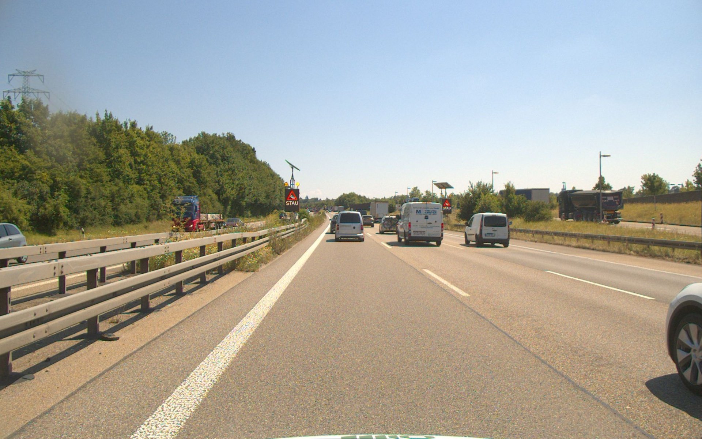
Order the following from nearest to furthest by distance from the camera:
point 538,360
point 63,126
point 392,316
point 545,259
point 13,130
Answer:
point 538,360
point 392,316
point 545,259
point 13,130
point 63,126

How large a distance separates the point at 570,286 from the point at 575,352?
23.8ft

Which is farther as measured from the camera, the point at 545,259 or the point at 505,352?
the point at 545,259

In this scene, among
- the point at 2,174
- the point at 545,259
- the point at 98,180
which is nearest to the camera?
the point at 545,259

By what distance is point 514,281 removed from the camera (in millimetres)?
14256

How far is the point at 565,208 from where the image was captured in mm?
68400

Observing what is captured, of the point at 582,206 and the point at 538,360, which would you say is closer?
the point at 538,360

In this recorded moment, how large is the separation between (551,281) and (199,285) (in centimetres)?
838

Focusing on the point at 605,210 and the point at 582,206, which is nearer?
the point at 605,210

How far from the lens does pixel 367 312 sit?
945 cm

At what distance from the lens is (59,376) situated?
223 inches

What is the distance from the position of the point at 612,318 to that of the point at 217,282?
846cm

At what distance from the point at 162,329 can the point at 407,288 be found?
595 centimetres

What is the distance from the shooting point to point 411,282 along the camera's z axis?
13.8 m

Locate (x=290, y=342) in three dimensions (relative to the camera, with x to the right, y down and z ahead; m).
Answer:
(-0.81, 1.48, 7.26)

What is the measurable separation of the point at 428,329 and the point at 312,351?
1.99 m

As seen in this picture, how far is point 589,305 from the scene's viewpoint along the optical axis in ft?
34.3

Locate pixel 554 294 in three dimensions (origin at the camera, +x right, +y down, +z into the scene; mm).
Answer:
(3985, 1505, 11873)

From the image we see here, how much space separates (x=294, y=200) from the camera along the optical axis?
56183 mm

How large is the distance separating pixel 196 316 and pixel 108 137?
69338mm

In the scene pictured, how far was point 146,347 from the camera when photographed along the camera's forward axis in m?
6.87

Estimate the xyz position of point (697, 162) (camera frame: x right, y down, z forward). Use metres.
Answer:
(45.53, -6.80, 78.92)

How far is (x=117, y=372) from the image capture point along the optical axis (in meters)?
5.87
